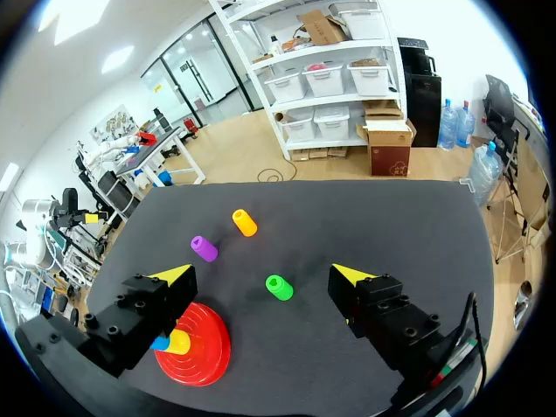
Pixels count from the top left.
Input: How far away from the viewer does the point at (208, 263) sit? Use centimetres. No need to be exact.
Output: about 36 centimetres
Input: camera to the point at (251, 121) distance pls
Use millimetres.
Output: about 2868 millimetres
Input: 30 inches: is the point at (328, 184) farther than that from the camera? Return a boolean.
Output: false
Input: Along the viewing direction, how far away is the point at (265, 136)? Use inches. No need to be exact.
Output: about 90 inches
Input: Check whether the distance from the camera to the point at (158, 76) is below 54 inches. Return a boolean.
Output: false
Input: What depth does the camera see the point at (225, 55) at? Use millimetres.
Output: about 2559 millimetres
